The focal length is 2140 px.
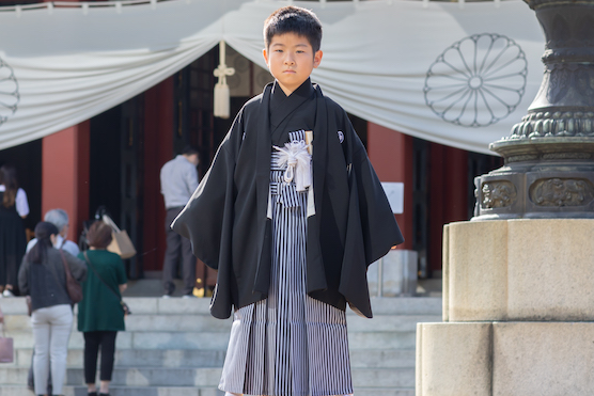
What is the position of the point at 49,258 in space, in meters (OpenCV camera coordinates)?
(-1.90, 0.47, 16.48)

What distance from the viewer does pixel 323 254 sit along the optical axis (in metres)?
7.10

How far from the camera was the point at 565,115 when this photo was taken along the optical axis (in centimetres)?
1063

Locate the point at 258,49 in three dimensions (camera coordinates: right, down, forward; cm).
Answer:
(-37, -140, 2014)

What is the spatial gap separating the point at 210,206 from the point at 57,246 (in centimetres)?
1042

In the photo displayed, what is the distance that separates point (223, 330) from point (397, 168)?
3.02 meters

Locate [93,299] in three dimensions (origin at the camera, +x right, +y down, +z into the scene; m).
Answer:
(-1.60, 0.80, 16.85)

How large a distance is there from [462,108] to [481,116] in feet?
0.66

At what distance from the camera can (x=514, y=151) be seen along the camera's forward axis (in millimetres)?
10911

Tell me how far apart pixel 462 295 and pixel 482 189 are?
0.71 meters

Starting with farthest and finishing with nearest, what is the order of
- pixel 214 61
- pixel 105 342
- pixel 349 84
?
pixel 214 61
pixel 349 84
pixel 105 342

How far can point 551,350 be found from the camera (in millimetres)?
9951

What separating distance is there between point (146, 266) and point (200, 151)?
1717 millimetres

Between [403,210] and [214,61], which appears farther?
[214,61]

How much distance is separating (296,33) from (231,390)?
1207mm

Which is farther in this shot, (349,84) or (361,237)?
(349,84)

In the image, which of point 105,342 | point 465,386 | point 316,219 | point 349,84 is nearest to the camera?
point 316,219

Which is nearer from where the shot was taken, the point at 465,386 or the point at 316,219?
the point at 316,219

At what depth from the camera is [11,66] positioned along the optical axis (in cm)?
2114

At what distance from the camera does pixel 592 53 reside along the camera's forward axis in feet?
35.3

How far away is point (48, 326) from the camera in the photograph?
54.1 ft

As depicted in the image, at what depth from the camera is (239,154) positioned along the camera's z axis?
7.35 m

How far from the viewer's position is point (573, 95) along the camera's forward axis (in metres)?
10.8
